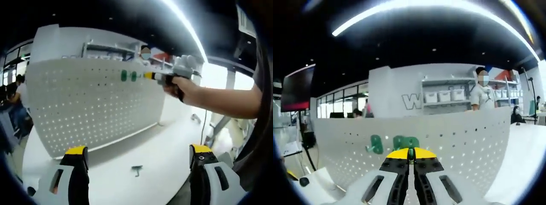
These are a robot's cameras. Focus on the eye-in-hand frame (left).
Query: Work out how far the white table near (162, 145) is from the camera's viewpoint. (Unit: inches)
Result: 16.8 inches
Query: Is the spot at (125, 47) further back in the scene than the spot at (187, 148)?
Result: yes
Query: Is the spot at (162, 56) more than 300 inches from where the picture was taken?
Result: no
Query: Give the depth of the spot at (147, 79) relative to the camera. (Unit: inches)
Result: 17.3 inches
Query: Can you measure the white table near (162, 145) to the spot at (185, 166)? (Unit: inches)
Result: 6.7 inches
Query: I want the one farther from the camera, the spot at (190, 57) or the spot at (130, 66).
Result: the spot at (130, 66)
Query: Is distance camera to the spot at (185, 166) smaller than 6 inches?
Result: no
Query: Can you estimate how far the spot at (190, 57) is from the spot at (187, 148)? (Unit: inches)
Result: 17.2 inches
